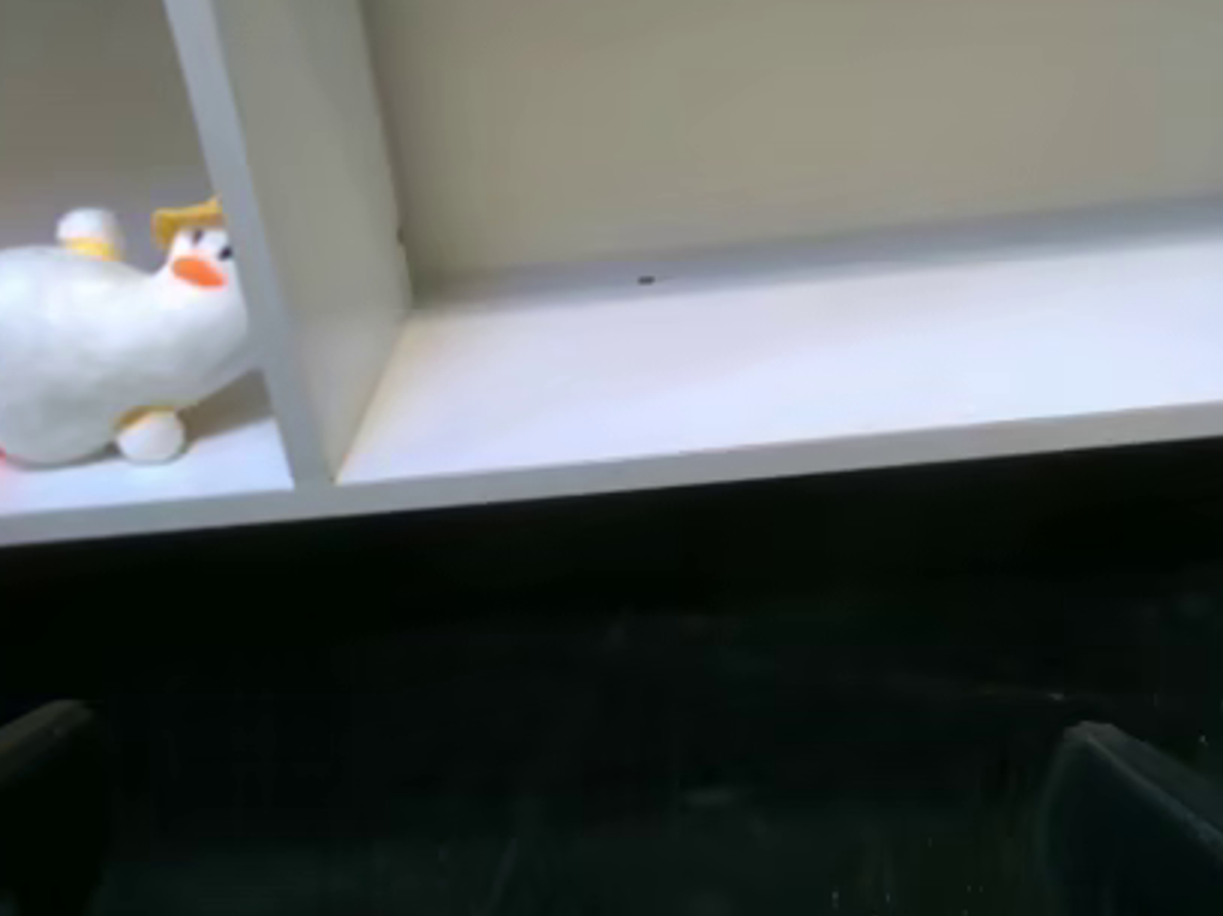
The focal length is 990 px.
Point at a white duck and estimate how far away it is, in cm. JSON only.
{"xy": [91, 346], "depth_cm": 32.5}
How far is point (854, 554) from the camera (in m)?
0.401
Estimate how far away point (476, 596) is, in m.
0.406
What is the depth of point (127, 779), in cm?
33.5
